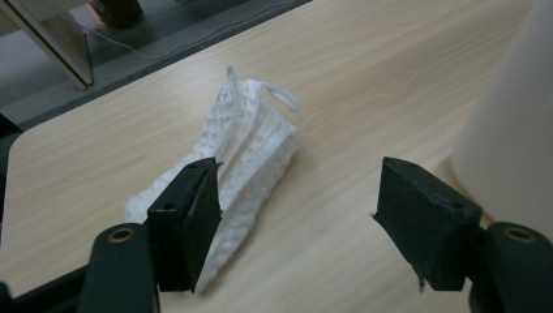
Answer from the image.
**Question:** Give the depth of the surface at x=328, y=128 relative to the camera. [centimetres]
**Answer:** 24.4cm

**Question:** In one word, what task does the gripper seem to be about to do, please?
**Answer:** Grasping

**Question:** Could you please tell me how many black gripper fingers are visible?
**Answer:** There are two black gripper fingers visible.

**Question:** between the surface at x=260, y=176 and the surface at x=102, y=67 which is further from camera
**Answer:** the surface at x=102, y=67

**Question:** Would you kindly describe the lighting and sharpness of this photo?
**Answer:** Rather dim and slightly soft

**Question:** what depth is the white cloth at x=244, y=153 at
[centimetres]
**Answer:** 19.4cm

